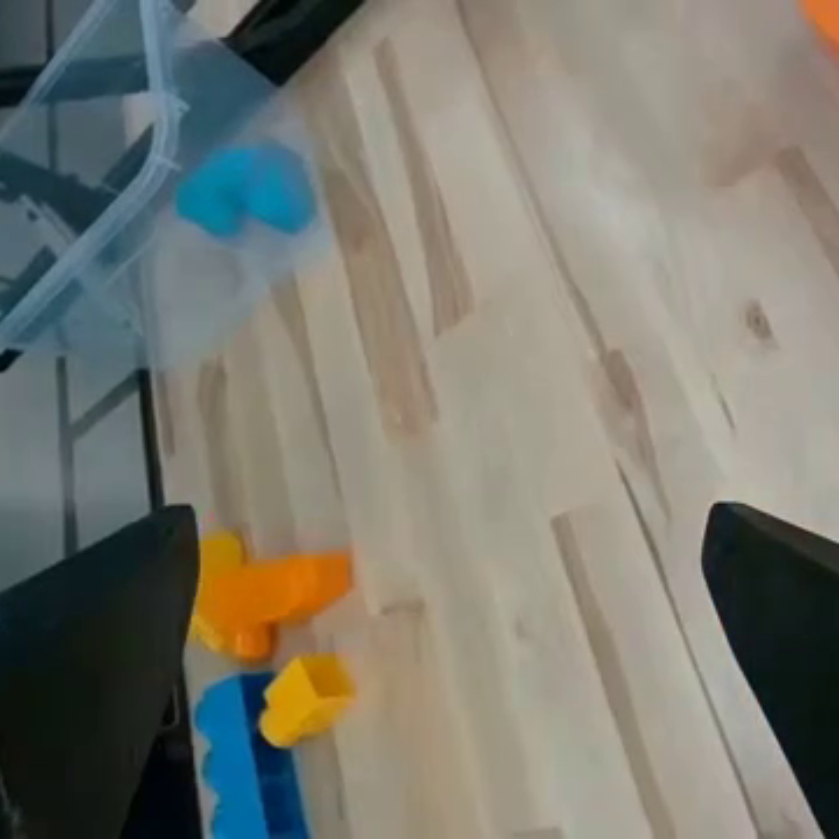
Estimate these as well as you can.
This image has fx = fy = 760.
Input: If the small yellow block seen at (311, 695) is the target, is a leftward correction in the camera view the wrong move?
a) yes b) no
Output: b
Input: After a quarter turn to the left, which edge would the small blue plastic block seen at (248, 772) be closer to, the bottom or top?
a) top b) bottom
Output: b
